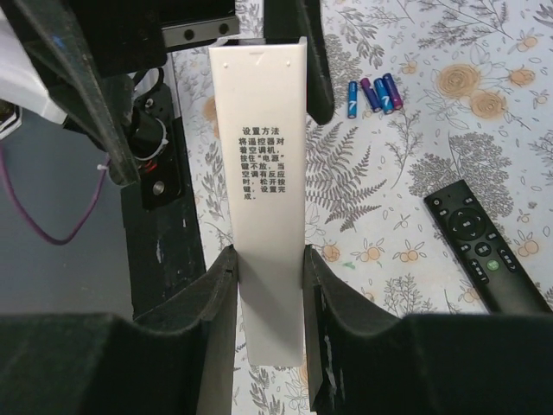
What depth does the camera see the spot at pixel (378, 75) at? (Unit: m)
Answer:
That's 0.385 m.
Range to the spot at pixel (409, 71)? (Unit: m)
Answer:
It's roughly 0.371 m from the lens.
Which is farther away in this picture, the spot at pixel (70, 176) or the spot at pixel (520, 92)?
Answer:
It would be the spot at pixel (70, 176).
